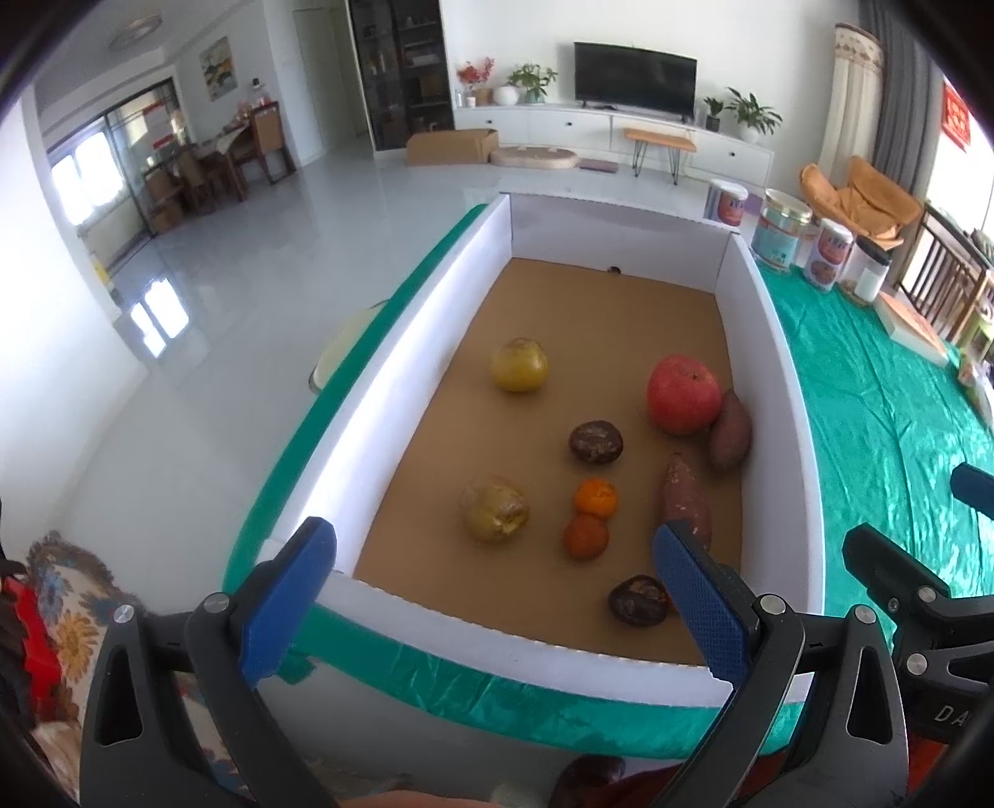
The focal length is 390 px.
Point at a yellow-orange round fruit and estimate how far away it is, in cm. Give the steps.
Location: (519, 366)
Edges: (491, 365), (547, 365)
Apparent size = 547 - 491 = 56 px
True size ≈ 5.1 cm
Depth = focal length · true size / apparent size = 390 · 5.1 / 56 = 35.5 cm
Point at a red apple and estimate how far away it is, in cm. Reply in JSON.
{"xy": [684, 394], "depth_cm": 28.6}
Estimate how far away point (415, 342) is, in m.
0.302
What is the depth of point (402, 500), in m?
0.303
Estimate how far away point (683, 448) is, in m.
0.309
